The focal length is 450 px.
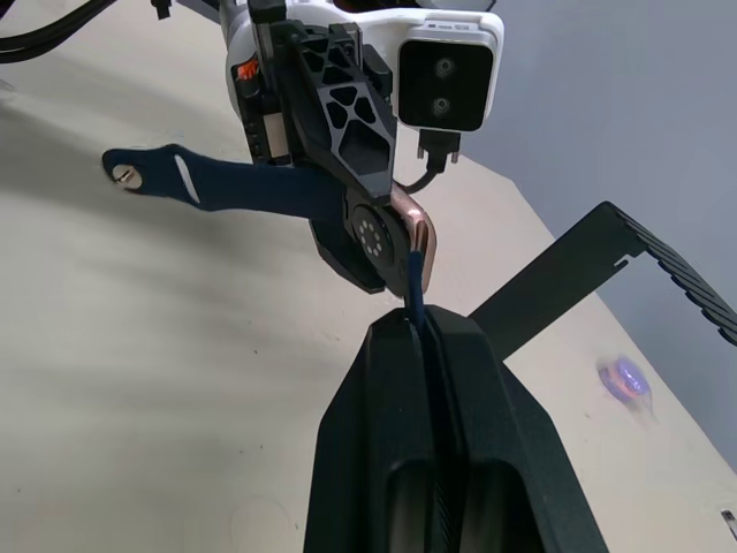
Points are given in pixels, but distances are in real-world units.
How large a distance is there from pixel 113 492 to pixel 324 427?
0.467ft

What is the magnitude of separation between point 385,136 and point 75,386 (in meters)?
0.159

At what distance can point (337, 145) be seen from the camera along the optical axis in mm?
129

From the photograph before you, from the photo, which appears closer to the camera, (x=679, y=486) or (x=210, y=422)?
(x=210, y=422)

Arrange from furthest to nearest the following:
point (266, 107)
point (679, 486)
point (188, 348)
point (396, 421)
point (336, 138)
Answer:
1. point (679, 486)
2. point (188, 348)
3. point (266, 107)
4. point (336, 138)
5. point (396, 421)

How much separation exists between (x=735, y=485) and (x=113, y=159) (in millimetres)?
745

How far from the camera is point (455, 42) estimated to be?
184 mm

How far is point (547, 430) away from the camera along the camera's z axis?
65 mm

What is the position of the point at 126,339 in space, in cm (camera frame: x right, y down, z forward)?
(-11.1, 3.1, 20.7)

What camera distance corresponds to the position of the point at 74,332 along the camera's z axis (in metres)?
0.195

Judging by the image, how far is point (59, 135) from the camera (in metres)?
0.269

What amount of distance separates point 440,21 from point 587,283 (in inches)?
6.44

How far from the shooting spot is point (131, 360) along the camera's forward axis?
0.664 feet

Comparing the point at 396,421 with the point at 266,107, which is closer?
the point at 396,421

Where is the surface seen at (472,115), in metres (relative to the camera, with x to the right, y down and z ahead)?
(0.048, -0.072, 0.205)

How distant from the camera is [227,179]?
151 millimetres

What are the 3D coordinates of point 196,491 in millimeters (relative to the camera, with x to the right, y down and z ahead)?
(-69, 89, 181)

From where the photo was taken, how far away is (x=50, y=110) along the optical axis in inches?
11.00

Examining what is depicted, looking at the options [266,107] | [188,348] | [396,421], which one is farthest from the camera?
[188,348]

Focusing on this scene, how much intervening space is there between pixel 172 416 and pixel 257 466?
44mm

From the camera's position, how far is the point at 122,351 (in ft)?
0.664

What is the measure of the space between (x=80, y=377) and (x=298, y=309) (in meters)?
0.130
